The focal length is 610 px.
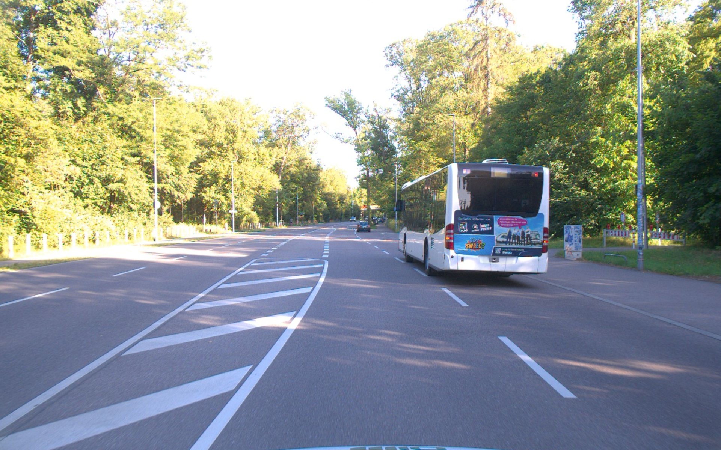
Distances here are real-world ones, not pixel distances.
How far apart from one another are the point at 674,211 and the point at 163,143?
35396 millimetres

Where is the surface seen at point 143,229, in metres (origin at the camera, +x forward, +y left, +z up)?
(43.66, 16.05, -0.55)

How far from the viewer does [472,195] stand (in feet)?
45.1

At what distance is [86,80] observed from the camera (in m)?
45.3

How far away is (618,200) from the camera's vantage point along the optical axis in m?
38.9

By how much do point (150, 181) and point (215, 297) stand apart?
44212 millimetres

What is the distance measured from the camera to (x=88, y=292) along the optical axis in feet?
39.7

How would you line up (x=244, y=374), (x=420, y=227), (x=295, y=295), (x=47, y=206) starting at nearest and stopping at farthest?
(x=244, y=374)
(x=295, y=295)
(x=420, y=227)
(x=47, y=206)

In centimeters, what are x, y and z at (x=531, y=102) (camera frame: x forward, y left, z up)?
(5471, -1493, 1019)

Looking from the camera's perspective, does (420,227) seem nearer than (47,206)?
Yes

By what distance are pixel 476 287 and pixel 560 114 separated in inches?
1269

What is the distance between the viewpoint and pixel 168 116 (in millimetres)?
46734

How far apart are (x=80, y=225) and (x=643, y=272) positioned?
27258 millimetres

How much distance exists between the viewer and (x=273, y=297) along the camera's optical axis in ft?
38.9

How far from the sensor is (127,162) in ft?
149

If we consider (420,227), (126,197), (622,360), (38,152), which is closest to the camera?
(622,360)

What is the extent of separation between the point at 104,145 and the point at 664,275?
36839 mm

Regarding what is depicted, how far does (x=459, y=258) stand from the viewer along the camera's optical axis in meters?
13.7

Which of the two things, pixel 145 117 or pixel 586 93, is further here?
pixel 145 117

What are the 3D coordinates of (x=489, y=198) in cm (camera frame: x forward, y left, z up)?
(1375, -280, 49)

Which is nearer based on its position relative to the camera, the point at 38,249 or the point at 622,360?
the point at 622,360

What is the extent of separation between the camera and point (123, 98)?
4778 centimetres

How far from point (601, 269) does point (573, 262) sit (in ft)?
10.7
